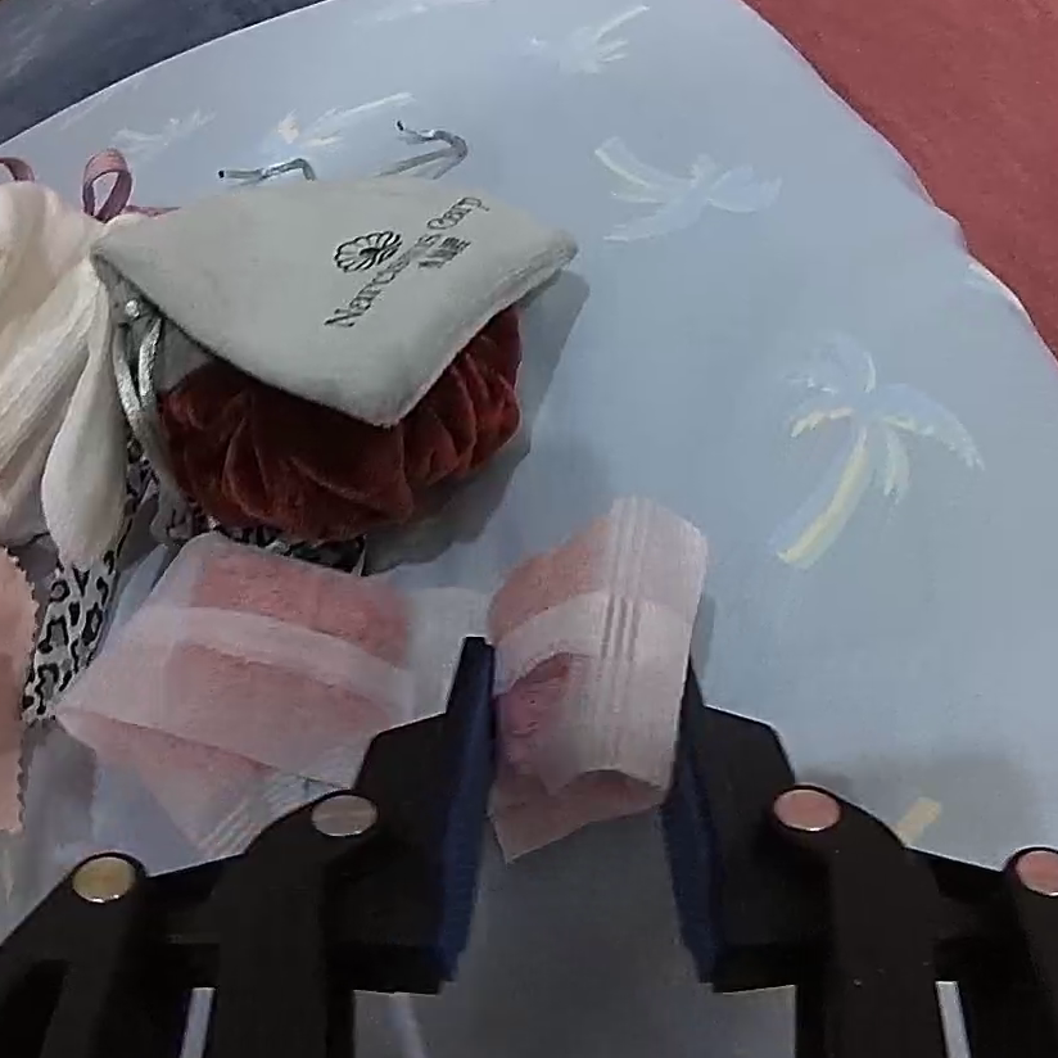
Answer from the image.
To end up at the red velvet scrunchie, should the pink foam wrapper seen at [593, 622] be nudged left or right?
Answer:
left
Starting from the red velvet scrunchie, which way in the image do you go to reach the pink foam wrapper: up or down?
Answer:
down
